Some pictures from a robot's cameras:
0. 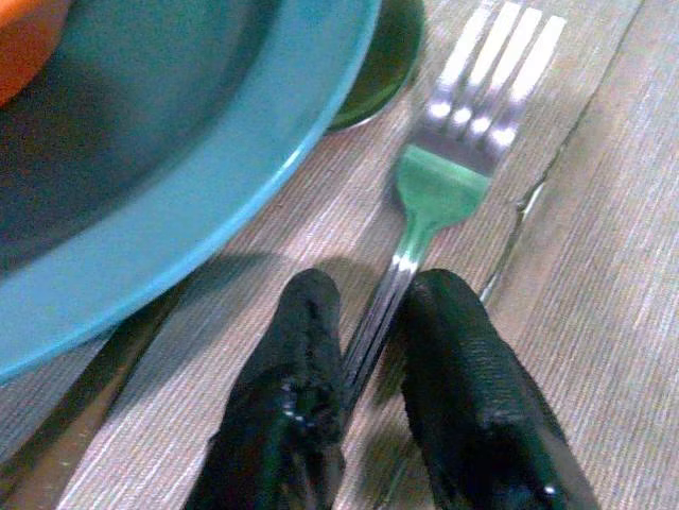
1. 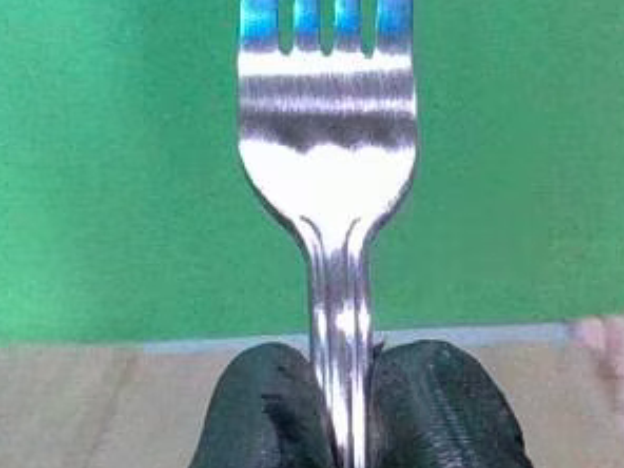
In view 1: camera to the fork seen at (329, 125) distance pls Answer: approx. 11.6 cm
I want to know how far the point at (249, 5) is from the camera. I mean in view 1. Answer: approx. 12.4 cm
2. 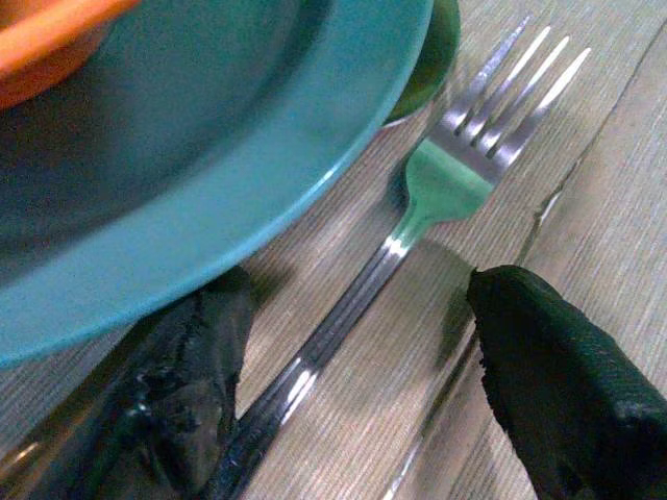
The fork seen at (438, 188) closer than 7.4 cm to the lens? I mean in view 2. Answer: no
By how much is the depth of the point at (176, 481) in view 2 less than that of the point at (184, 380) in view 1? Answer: 34.4 cm
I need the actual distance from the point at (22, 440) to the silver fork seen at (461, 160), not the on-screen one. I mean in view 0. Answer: approx. 12.1 cm
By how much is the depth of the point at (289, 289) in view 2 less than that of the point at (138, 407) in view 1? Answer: 28.0 cm
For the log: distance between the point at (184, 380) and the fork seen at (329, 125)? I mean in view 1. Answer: approx. 30.8 cm
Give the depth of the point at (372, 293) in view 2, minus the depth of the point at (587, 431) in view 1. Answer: -25.1 cm
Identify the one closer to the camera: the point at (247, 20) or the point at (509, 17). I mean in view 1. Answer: the point at (247, 20)
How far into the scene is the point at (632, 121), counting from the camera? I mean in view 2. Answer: approx. 13.8 cm
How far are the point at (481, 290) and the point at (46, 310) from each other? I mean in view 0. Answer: approx. 9.0 cm
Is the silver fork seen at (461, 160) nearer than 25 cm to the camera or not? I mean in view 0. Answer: yes
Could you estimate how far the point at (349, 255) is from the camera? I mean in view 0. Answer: approx. 11.0 cm
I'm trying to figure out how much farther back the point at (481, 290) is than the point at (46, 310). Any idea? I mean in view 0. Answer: approx. 3.3 cm
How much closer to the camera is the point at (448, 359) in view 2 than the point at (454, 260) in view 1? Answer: 26.8 cm
